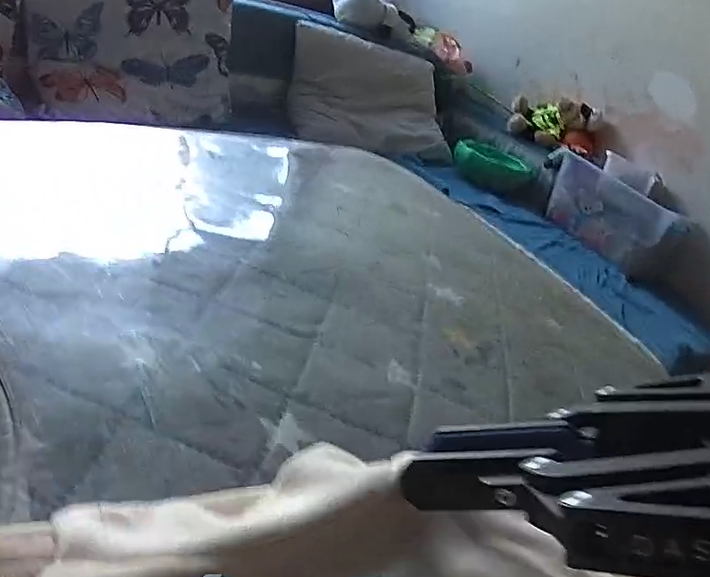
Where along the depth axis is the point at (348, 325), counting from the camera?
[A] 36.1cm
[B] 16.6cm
[A] 36.1cm
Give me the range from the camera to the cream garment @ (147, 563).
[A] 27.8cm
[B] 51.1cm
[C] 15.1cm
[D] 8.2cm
[C] 15.1cm
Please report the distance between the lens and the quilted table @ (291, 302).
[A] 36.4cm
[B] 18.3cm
[A] 36.4cm
